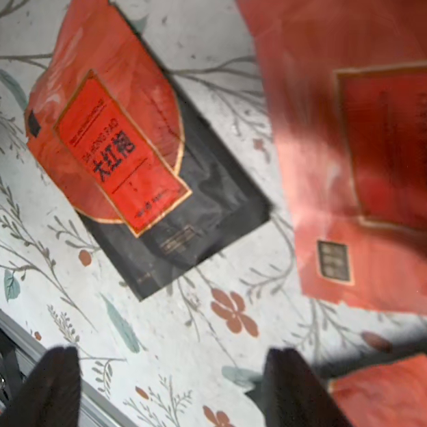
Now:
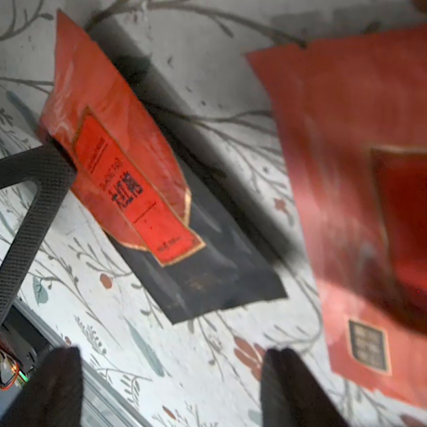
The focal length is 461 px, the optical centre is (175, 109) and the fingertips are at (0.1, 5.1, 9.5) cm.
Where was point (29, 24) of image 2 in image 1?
[28, 0]
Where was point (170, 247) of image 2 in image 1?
[153, 205]
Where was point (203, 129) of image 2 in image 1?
[192, 81]
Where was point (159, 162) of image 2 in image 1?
[157, 114]
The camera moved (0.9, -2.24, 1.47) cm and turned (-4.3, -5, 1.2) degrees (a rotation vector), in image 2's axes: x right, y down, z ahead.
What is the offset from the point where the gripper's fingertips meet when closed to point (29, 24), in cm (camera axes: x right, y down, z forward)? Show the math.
Match in image 1: (28, 0)
Lens distortion: small
Without the rotation = (28, 0) rotated by (4.3, 5, -1.2) degrees = (66, -31)
Shift in y = -31 - 24 = -55 px
Pixels from centre = -31 - 109 = -140 px
Depth = (focal length * move down - pixels from centre * move ahead) / shift = (461 * (-2.24) - (-140) * 1.47) / (-55) = (-1032.64 - (-205.8)) / (-55) = -826.84 / (-55) = 15.0 cm
Right of the camera: about -4.8 cm
Down from the camera: about -2.6 cm
From the fingertips = (right, down, depth) - fingertips = (-4.8, -2.6, 15.0) - (0.1, 5.1, 9.5) = (-4.9, -7.7, 5.5) cm
Between the fingers? no
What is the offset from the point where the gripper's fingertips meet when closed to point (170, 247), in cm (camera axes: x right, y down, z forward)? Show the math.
Match in image 1: (153, 205)
Lens distortion: small
Without the rotation = (153, 205) rotated by (4.3, 5, -1.2) degrees = (195, 169)
Shift in y = 169 - 247 = -78 px
Pixels from centre = 169 - 109 = 60 px
Depth = (focal length * move down - pixels from centre * move ahead) / shift = (461 * (-2.24) - 60 * 1.47) / (-78) = (-1032.64 - 88.2) / (-78) = -1120.84 / (-78) = 14.4 cm
Right of the camera: about -0.2 cm
Down from the camera: about 4.0 cm
From the fingertips = (right, down, depth) - fingertips = (-0.2, 4.0, 14.4) - (0.1, 5.1, 9.5) = (-0.3, -1.1, 4.9) cm
Between the fingers? no
